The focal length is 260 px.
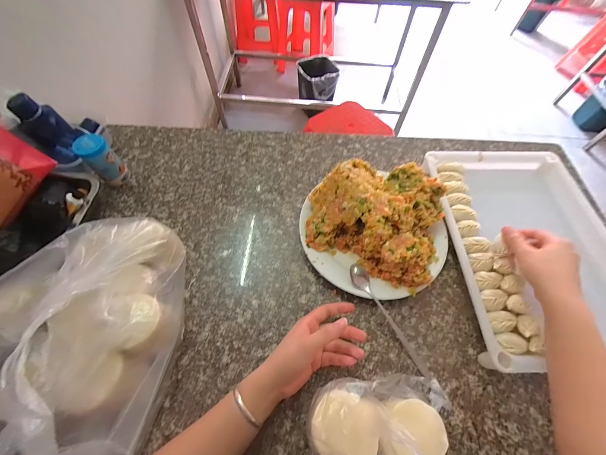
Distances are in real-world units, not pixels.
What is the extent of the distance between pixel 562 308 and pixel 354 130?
34.48 inches

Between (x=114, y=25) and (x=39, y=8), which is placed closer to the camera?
(x=39, y=8)

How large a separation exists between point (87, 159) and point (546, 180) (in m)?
0.861

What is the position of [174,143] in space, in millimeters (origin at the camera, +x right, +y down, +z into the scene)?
(-285, -187, 574)

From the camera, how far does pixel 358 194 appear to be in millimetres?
392

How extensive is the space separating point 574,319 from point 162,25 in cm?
151.5

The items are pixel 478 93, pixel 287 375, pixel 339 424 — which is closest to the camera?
pixel 339 424

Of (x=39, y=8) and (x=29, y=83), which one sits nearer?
(x=29, y=83)

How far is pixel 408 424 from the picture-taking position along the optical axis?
309 mm

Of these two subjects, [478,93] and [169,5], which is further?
[478,93]

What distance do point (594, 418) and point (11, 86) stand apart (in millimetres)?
926

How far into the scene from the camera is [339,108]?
1051 mm

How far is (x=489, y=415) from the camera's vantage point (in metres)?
0.340

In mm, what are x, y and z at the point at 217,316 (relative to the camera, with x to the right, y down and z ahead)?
(-132, 138, 399)

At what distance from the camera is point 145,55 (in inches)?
39.14

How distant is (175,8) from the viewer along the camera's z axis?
1.132m

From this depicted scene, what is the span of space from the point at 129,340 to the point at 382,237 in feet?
1.149

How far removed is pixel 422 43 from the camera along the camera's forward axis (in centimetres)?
147.8

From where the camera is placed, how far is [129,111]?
0.923 meters

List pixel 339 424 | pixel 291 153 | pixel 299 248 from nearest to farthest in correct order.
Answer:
pixel 339 424
pixel 299 248
pixel 291 153

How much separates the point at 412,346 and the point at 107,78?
3.513 ft

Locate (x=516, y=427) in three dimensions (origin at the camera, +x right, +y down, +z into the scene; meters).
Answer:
(0.276, 0.258, 0.334)

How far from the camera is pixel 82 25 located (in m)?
0.720
